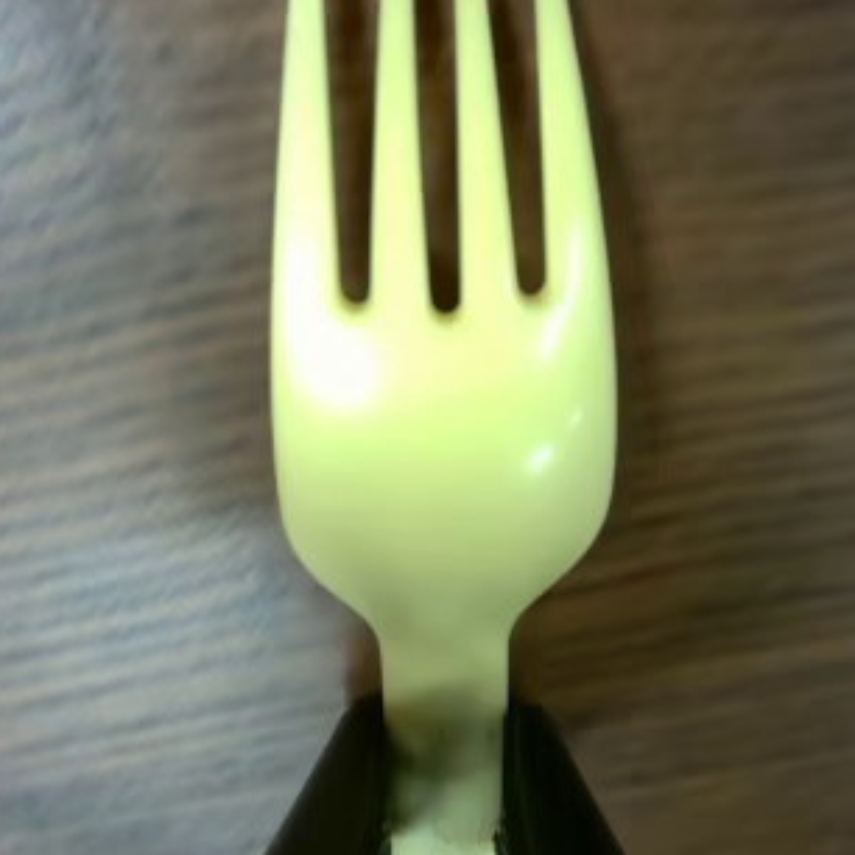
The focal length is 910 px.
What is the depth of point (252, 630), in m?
0.089
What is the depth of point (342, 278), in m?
0.072
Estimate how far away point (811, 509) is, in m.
0.085
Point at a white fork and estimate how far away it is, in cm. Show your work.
Position in the image: (442, 409)
Edges: (275, 427), (613, 427)
Apparent size = 613 - 275 = 338 px
Real size ~ 2.8 cm
Depth = focal length * real size / apparent size = 910 * 2.8 / 338 = 7.5 cm
